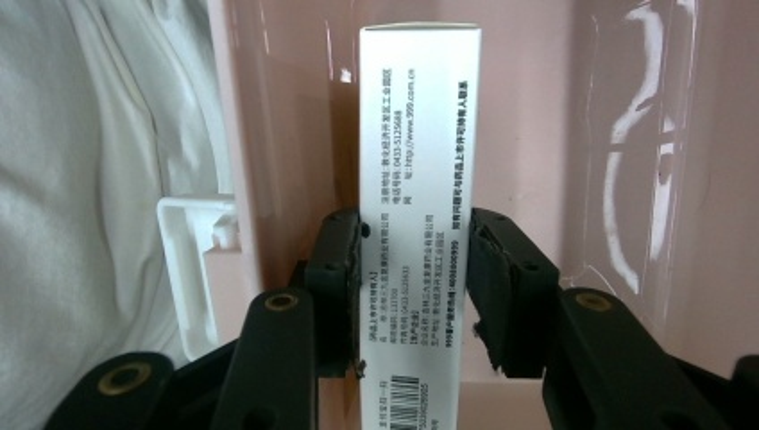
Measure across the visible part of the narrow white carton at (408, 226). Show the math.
True span ≈ 2.4 cm
Opposite edges: (367, 226), (468, 226)
Apparent span = 468 − 367 = 101 px
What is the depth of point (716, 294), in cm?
17.1
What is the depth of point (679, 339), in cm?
18.9
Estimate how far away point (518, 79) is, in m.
0.175
